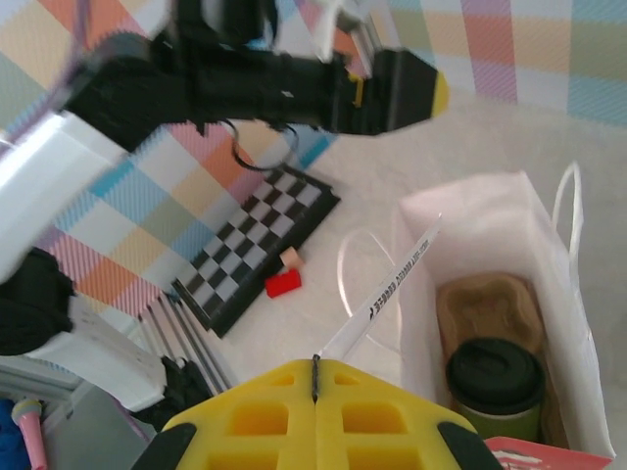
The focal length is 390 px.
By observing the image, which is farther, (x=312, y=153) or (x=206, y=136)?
(x=312, y=153)

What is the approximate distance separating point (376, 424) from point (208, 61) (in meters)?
0.286

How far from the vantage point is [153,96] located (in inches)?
10.65

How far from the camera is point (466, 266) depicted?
17.75 inches

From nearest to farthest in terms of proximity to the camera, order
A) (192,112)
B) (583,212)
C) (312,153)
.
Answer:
(192,112) < (583,212) < (312,153)

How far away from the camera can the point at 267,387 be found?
7.3 cm

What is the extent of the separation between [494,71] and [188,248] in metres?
0.700

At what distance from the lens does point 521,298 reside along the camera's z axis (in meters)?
0.445

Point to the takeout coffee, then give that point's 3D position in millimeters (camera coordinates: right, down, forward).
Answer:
(495, 376), at (174, 131, 358)

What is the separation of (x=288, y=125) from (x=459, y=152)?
46.6 cm

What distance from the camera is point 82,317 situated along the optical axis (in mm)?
410

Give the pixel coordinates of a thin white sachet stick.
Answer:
(391, 286)

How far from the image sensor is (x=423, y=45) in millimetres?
766

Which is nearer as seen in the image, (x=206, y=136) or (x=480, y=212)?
(x=480, y=212)

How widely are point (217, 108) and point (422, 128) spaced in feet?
1.867

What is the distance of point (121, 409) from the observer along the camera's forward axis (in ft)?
2.316

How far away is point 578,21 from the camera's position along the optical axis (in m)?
0.511

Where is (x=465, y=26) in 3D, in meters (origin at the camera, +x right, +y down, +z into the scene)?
(0.269, -0.359, 0.653)

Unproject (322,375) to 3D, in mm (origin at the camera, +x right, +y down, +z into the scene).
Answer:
(3, 28, 77)
